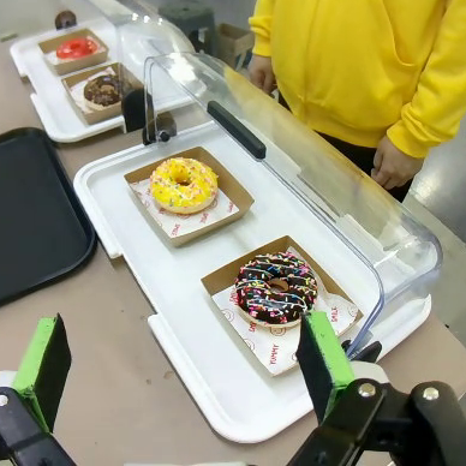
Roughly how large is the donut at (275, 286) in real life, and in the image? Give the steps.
Real size: about 9.0 cm
Opposite edges: (236, 289), (316, 289)
Size in pixels = 316 - 236 = 80 px
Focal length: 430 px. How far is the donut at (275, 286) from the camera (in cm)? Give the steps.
Distance from the camera = focal length * real size / size in pixels = 430 * 9.0 / 80 = 48.4 cm
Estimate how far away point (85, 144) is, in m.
0.713
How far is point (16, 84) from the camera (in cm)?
86.7
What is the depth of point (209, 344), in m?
0.450
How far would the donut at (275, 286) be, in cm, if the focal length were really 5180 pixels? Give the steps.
Distance from the camera = focal length * real size / size in pixels = 5180 * 9.0 / 80 = 582.8 cm
